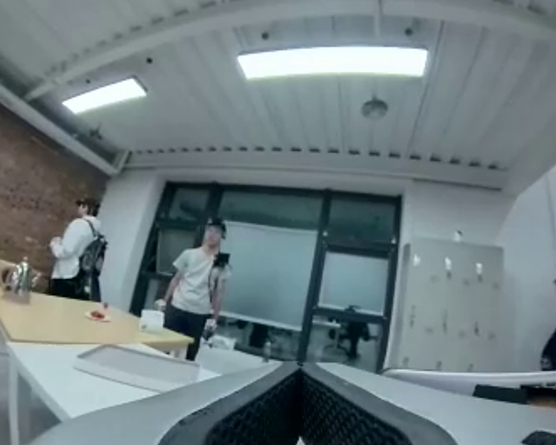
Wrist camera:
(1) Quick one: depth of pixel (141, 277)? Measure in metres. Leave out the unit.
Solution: 3.38
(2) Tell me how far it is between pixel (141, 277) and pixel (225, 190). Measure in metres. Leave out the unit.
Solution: 1.76
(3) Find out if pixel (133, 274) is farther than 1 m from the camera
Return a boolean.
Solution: true
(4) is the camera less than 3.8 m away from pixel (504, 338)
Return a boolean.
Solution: true
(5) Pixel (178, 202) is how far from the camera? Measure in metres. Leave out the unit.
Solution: 3.79
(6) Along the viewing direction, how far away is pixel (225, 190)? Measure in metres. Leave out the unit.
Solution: 3.66
